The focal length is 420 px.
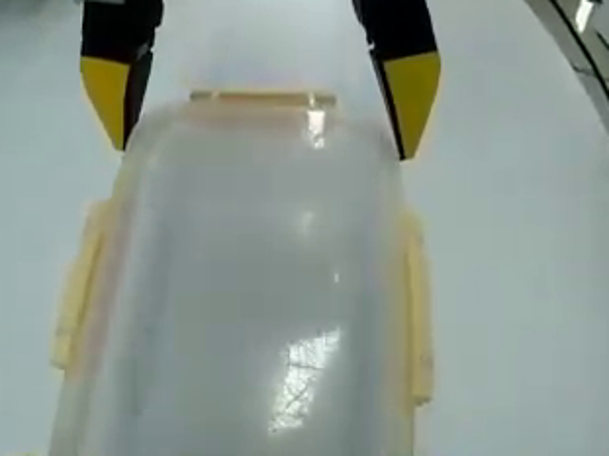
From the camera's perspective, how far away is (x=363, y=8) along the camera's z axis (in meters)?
0.118

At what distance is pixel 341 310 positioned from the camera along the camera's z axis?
164 millimetres

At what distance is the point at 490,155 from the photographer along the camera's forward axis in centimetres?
25.7

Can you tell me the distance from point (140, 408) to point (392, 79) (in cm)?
14.9

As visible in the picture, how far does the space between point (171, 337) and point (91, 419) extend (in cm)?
4.7

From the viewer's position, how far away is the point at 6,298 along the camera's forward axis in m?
0.186

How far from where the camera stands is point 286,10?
33.8cm

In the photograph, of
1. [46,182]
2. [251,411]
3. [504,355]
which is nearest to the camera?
[251,411]

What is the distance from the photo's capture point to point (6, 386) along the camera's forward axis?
16.1 centimetres

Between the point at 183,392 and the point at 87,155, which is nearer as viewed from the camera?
the point at 183,392

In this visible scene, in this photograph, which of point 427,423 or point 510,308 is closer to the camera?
point 427,423

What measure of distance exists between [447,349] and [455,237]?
0.209 feet

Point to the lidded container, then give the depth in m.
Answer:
(247,339), 0.154 m

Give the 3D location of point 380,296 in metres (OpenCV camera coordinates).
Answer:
(0.032, 0.028, 0.169)

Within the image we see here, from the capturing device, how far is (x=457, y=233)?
22.2 centimetres

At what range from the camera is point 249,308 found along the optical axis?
6.34 inches

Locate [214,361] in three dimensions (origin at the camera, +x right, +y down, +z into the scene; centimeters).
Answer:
(-3.3, 5.0, 14.8)

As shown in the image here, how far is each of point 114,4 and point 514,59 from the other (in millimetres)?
344
